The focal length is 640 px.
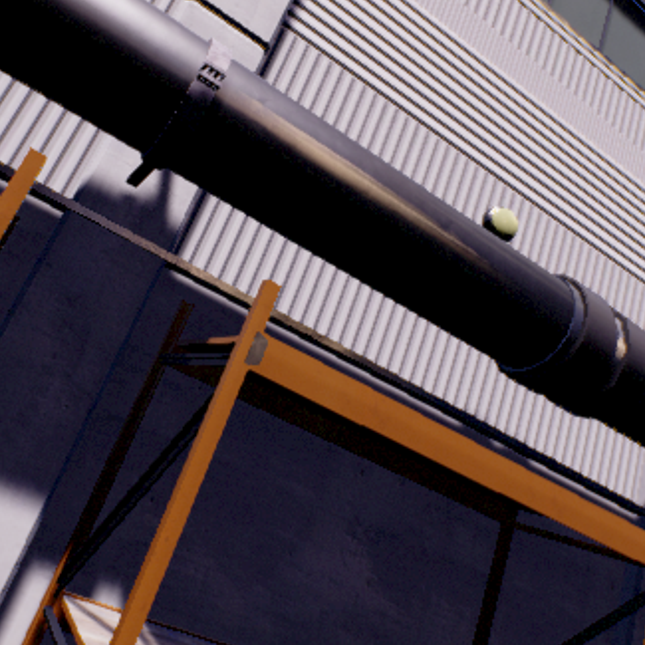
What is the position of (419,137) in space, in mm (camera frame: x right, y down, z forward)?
(1162, -2257, 7562)

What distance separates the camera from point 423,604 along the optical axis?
23.7ft

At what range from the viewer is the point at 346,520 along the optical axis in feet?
22.3

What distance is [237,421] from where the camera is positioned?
6218mm

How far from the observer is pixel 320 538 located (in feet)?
21.7

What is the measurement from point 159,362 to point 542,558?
5.24 metres

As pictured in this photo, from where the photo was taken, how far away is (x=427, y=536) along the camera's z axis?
287 inches

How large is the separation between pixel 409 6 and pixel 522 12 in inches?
80.2

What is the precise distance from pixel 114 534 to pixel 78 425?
40.7 inches

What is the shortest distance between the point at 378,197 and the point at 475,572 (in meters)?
4.60

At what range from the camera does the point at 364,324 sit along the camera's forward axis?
23.0 feet

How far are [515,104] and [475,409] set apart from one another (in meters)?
4.06

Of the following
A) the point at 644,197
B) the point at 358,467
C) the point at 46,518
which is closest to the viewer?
the point at 46,518

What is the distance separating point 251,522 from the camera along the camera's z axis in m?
6.25

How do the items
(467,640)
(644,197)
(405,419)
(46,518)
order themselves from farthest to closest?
(644,197), (467,640), (46,518), (405,419)

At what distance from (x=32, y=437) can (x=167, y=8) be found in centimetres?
425

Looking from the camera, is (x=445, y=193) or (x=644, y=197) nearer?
(x=445, y=193)

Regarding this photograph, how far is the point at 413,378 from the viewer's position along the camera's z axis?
732 cm

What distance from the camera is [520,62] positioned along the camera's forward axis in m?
8.55

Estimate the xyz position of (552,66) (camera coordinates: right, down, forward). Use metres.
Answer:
(3.25, -3.66, 8.87)

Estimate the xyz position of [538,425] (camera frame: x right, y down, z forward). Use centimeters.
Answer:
(261, 120, 825)

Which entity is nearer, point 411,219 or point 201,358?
point 201,358

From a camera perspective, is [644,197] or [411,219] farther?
[644,197]
